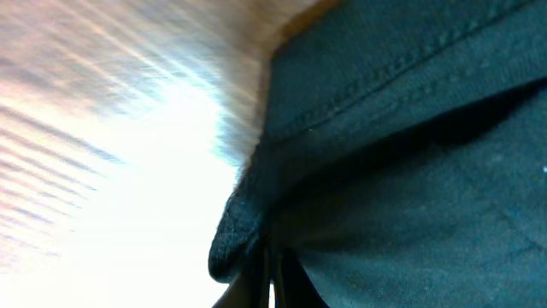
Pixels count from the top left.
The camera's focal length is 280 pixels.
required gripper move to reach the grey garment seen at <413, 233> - Right 45 mm, up 11 mm and back 3 mm.
